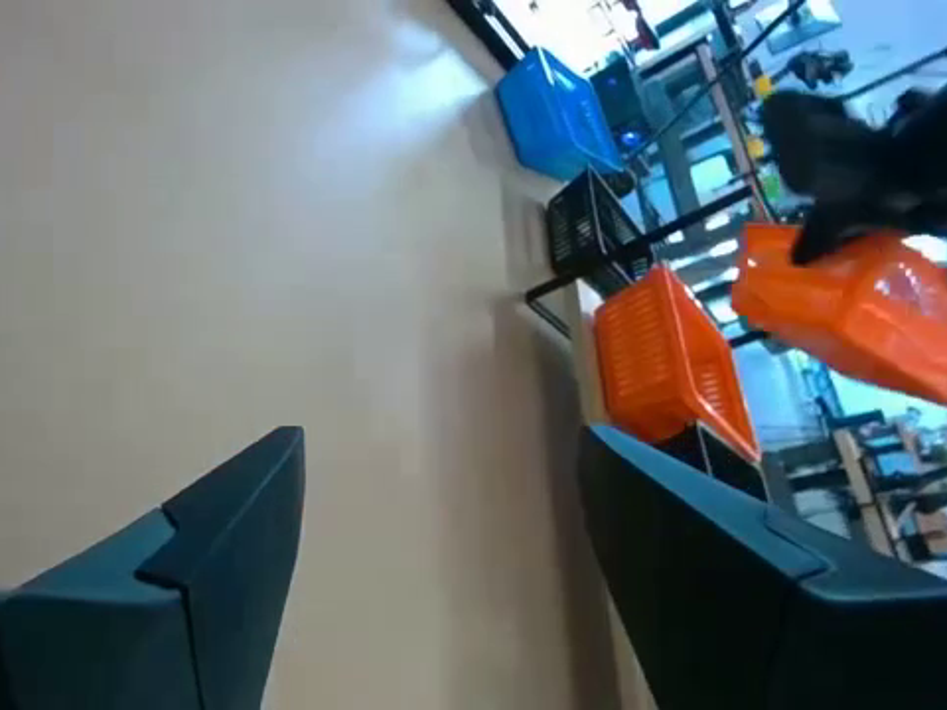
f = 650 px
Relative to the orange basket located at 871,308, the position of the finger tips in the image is lower.
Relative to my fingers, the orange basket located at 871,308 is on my right.
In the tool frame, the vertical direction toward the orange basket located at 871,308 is down.
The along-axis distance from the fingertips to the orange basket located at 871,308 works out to 0.230 m.
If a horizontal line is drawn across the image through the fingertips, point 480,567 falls below it.
